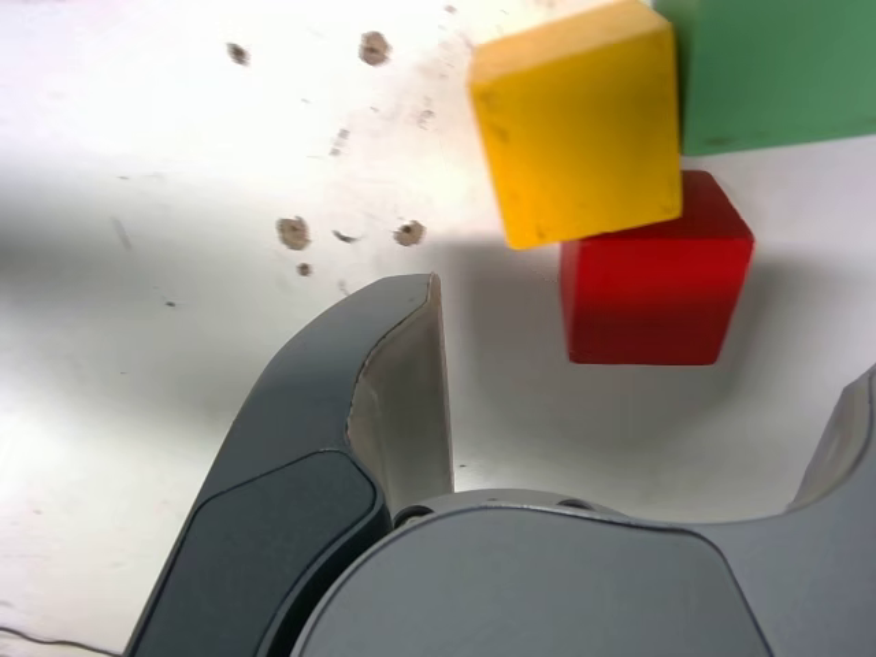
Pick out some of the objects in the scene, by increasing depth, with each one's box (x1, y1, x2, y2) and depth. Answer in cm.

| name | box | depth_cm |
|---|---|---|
| green block | [653, 0, 876, 155] | 10.1 |
| yellow cube | [468, 0, 682, 249] | 10.8 |
| red cube | [560, 171, 754, 365] | 13.1 |

